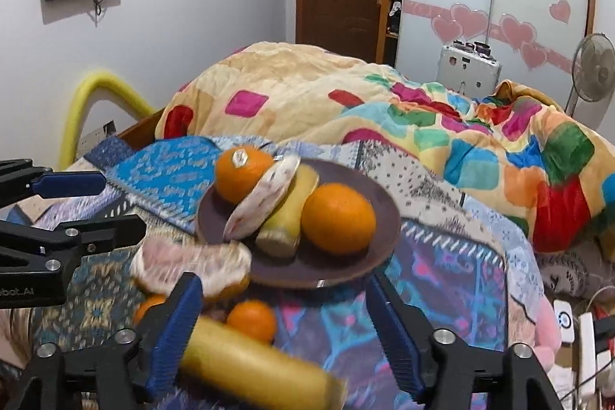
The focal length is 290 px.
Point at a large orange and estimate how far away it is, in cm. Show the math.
Position in the image: (339, 221)
Edges: (306, 201), (372, 239)
Size in the image = sqrt((372 - 306)**2 + (239 - 201)**2) = 76 px
Actual size ~ 6.1 cm
Depth = focal length * actual size / size in the image = 290 * 6.1 / 76 = 23.3 cm
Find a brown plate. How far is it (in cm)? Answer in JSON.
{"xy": [313, 268], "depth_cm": 23.2}
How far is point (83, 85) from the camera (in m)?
0.967
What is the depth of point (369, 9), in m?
2.005
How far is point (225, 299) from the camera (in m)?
0.196
